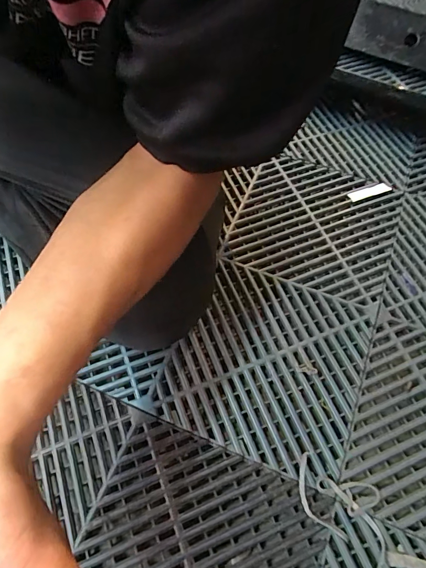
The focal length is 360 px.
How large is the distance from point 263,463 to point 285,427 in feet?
0.134

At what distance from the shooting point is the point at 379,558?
1.027ft

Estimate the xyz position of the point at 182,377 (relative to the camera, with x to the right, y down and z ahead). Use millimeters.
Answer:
(-32, 99, 386)

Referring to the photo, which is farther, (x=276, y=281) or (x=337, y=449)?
(x=276, y=281)

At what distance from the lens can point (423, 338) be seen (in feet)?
1.346

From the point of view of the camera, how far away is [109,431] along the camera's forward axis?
361 mm

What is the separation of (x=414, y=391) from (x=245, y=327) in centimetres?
18.7

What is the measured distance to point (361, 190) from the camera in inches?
20.00

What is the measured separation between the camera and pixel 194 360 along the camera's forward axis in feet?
1.299

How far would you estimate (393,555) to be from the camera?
312 millimetres

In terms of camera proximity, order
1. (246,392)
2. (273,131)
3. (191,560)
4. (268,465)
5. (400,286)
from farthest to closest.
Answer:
1. (400,286)
2. (246,392)
3. (268,465)
4. (191,560)
5. (273,131)

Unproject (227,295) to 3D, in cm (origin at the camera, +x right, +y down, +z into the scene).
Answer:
(1.8, 1.3, 43.3)

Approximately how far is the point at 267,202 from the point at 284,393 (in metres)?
0.261

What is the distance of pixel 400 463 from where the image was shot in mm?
351

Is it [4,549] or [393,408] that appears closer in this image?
[4,549]

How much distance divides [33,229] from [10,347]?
207mm

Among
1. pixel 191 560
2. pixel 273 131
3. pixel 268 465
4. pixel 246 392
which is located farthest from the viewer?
pixel 246 392

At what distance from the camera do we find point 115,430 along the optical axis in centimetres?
36.1

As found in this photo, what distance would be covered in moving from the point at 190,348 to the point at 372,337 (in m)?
0.204

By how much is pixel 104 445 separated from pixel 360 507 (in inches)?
9.67

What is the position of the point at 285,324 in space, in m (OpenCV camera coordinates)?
(0.083, 0.046, 0.415)

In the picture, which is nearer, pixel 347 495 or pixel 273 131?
pixel 273 131

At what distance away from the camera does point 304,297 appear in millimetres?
431
